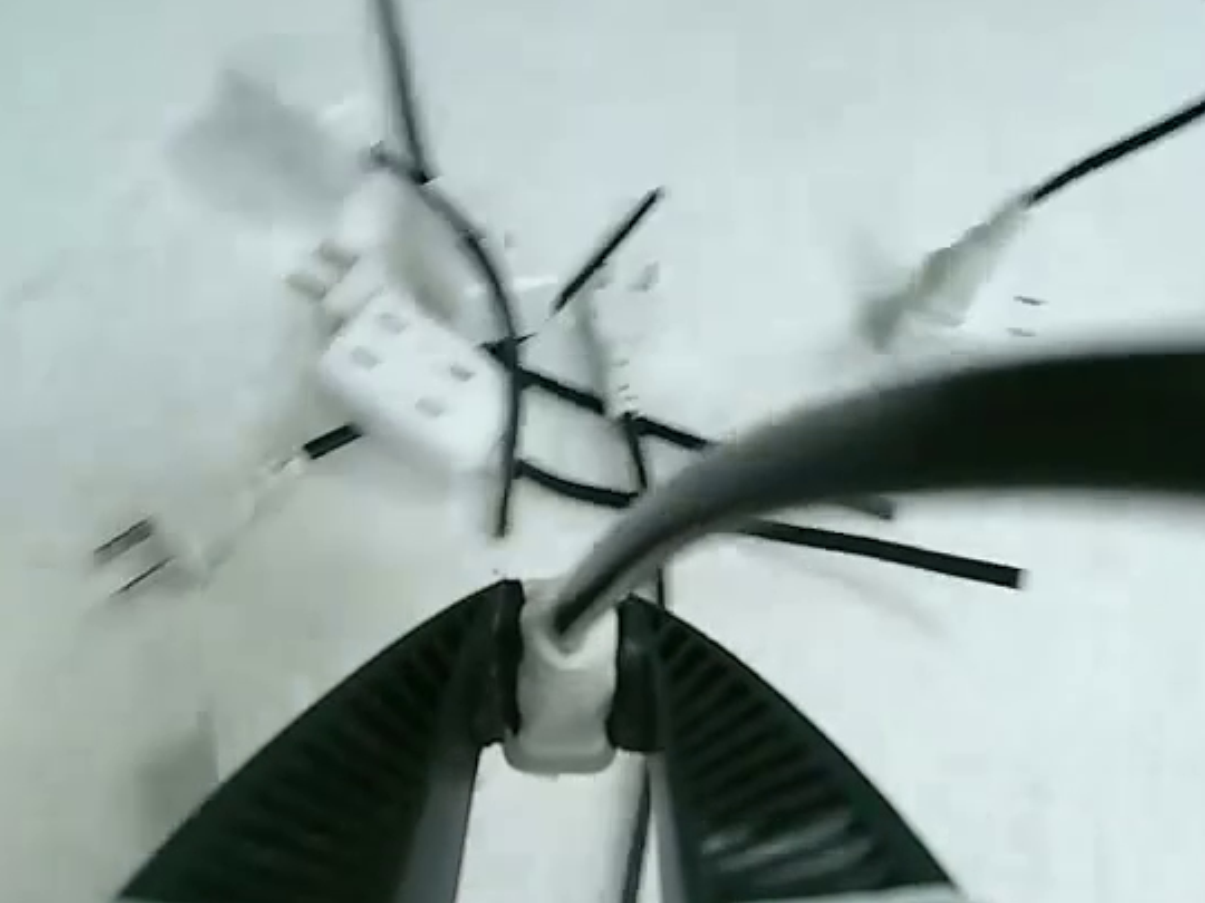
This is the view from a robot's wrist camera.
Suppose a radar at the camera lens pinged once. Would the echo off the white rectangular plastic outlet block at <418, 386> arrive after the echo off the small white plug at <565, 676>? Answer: yes
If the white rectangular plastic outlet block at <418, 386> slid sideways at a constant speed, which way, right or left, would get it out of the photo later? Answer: right
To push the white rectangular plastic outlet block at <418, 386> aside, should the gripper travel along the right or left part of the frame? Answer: left
